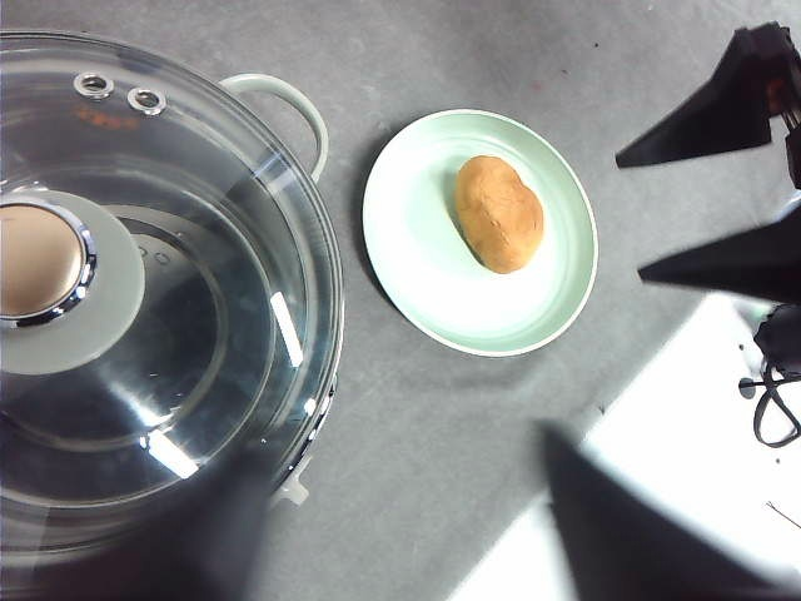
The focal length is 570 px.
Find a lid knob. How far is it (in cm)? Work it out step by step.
Pixel: (48, 257)
Endpoints: (48, 204), (48, 321)
Span in the image = 321 − 204 = 117 px
True span ≈ 4.1 cm
Depth = focal length × true span ÷ span in the image = 570 × 4.1 ÷ 117 = 20.0 cm
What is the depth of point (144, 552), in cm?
7.6
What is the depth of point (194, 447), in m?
0.34
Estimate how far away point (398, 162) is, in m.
0.45
